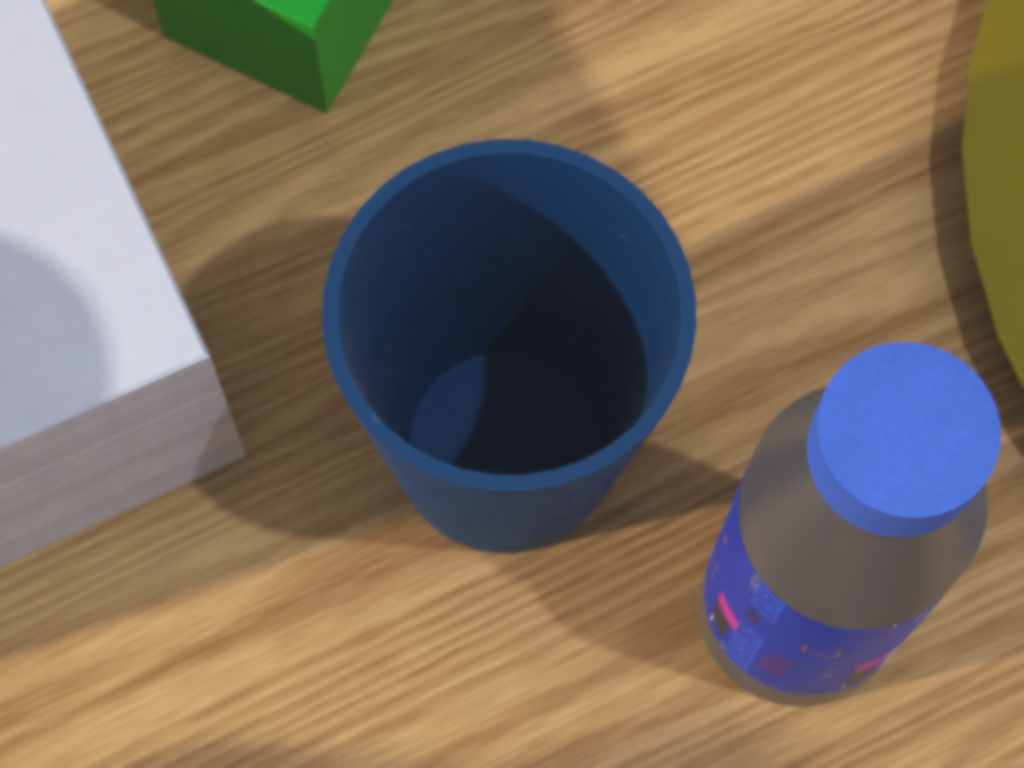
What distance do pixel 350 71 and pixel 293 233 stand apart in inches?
1.69

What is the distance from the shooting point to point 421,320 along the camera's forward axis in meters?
0.47

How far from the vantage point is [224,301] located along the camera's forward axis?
0.51m

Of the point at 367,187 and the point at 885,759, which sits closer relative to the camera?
the point at 885,759

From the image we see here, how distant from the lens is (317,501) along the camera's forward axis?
1.635ft

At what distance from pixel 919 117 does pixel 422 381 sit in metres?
0.14

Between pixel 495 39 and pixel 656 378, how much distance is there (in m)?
0.14

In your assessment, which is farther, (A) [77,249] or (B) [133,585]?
(B) [133,585]

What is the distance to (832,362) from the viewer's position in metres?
0.51

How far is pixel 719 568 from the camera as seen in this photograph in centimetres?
44.7

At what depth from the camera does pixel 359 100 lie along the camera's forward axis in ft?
1.74

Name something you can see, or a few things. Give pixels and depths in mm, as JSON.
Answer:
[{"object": "cup", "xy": [508, 335], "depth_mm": 498}]

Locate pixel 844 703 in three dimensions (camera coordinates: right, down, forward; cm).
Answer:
(7.3, 7.0, 48.6)

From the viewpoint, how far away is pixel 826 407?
363mm

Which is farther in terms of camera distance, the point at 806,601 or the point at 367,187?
the point at 367,187

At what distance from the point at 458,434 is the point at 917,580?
14.1 centimetres

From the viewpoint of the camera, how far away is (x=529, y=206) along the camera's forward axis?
17.48 inches

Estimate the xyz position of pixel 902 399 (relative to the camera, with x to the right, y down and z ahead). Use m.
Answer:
(0.064, 0.003, 0.364)
